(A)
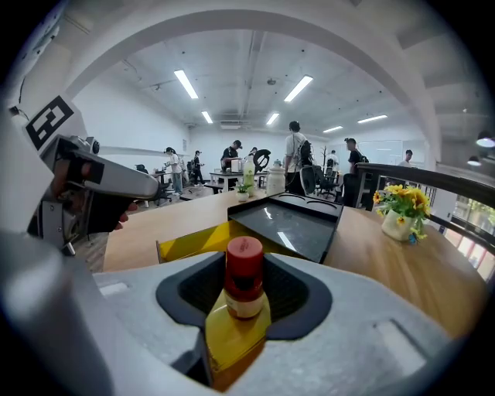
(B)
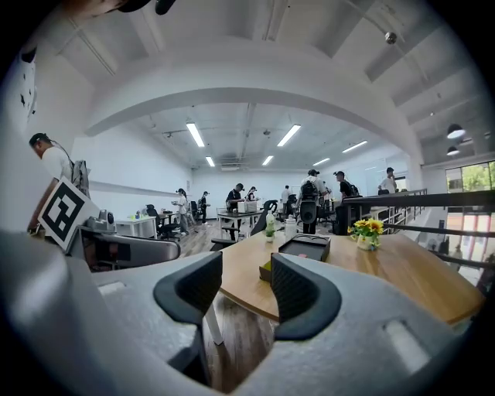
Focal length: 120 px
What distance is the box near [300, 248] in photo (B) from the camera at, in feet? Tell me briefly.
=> Depth: 1.7 feet.
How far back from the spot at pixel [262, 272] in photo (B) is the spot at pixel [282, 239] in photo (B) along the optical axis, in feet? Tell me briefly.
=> Estimated 1.4 feet.
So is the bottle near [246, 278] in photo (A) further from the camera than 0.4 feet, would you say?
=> Nope
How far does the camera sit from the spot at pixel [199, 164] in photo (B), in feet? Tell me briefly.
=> 18.7 feet from the camera.
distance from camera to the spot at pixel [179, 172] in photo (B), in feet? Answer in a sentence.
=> Its depth is about 16.1 feet.
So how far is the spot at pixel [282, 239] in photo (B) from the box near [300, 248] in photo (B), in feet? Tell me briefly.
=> Just about 1.0 feet.
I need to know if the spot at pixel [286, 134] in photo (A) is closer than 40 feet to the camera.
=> Yep
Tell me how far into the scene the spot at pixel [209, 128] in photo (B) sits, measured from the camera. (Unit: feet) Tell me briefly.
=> Estimated at 10.4 feet.
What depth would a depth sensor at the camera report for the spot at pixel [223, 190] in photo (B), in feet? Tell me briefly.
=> Depth: 19.0 feet.
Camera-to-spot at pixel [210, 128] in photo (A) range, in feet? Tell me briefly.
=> Estimated at 17.2 feet.
